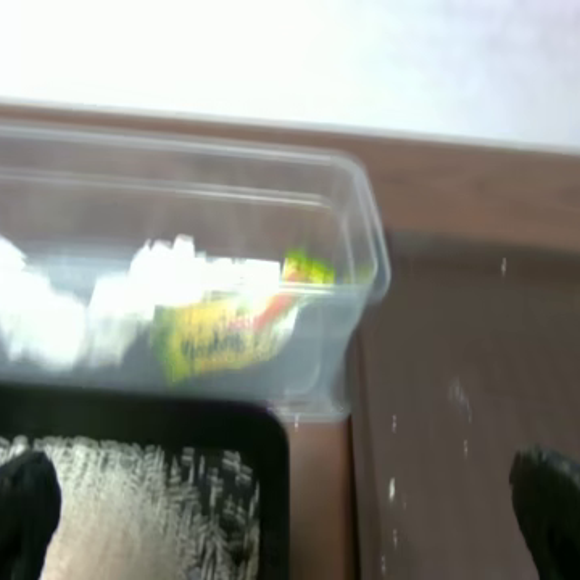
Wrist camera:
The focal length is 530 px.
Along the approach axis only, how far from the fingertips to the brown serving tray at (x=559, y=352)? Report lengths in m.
Approximately 0.25 metres
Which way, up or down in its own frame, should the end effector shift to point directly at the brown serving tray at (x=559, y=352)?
Down
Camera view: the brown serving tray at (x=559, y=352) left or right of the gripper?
Right
